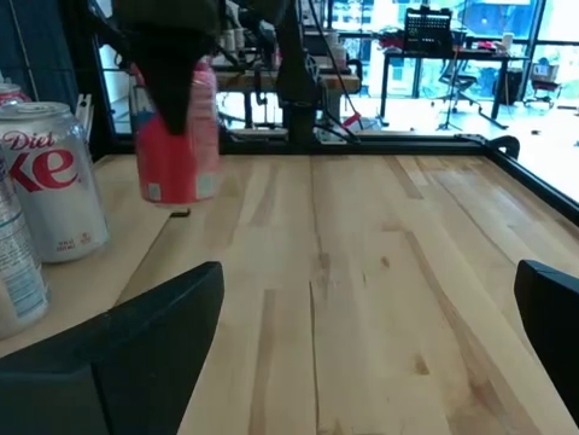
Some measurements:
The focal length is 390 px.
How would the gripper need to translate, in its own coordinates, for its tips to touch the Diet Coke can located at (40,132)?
0.234 metres to the left, 0.014 metres up and 0.199 metres forward, gripper frame.
